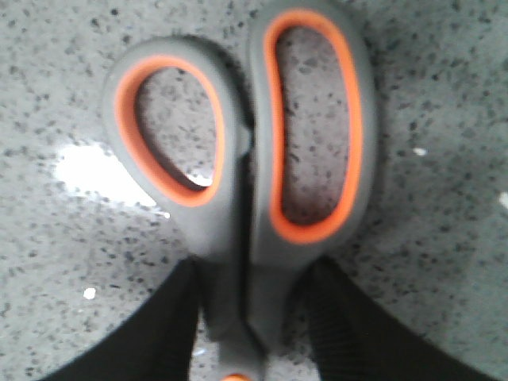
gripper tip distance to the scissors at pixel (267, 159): 1.5 inches
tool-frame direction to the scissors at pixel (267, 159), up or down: up
